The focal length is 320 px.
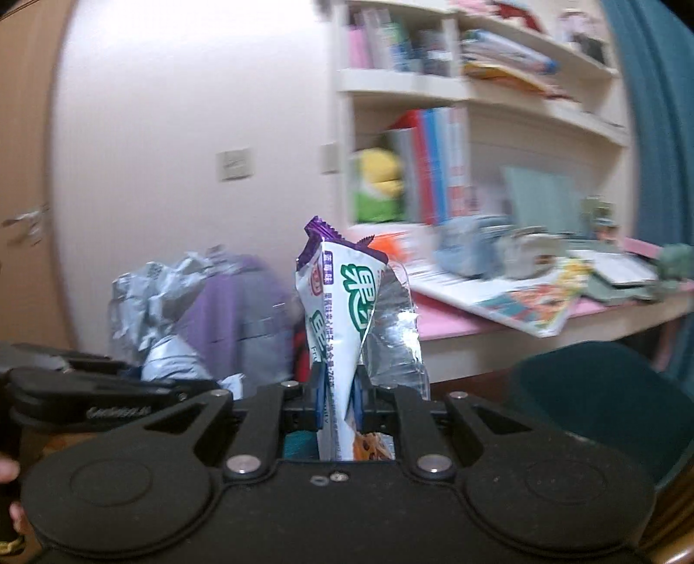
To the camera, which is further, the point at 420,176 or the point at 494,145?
the point at 494,145

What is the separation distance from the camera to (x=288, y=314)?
881mm

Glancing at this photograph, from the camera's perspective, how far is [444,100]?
661 mm

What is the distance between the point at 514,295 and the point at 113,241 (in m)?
1.093

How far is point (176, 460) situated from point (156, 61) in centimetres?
114.8

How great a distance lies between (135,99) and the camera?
724mm

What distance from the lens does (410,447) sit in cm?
6.2

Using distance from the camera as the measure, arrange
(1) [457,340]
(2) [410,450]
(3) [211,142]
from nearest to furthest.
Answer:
(2) [410,450]
(1) [457,340]
(3) [211,142]

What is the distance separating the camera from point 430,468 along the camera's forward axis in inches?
2.13

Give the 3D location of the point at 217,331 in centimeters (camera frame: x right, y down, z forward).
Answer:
(-31.9, 9.1, 79.2)

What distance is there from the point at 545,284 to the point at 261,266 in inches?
26.88

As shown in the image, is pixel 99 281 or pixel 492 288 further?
pixel 99 281

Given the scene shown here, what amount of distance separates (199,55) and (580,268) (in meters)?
1.170

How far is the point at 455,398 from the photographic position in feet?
0.286

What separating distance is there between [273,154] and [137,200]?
451mm

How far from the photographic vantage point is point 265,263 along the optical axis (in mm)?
928

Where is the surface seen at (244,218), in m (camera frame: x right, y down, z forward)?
(-0.279, -0.223, 0.891)

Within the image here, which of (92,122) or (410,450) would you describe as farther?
(92,122)

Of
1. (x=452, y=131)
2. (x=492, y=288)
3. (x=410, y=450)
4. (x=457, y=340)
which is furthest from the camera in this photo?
(x=452, y=131)

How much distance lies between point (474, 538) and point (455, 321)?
1.388ft

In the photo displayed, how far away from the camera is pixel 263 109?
0.805 m

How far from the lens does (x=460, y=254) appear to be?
0.516 metres

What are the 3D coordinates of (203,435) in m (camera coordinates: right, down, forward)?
(-0.032, 0.032, 0.065)
